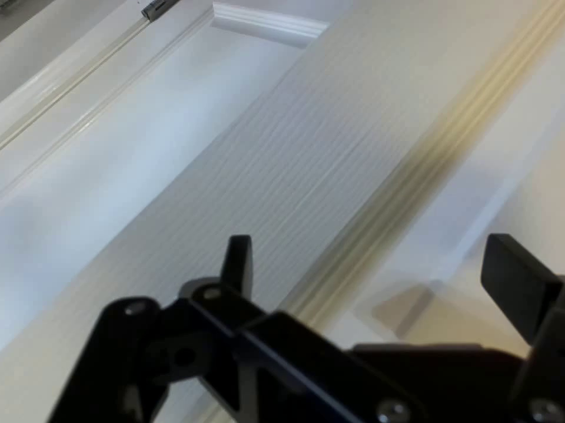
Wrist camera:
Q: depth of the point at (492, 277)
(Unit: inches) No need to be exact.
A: 6 in, roughly.
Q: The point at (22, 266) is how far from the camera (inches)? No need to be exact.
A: The camera is 17 in from the point at (22, 266).
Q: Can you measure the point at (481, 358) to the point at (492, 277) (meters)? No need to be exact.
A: About 0.07 m.
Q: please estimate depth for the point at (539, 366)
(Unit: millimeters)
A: 80 mm or so.
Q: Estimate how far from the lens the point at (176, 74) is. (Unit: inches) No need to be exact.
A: Close to 22 in.
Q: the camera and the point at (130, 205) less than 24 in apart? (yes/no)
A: yes
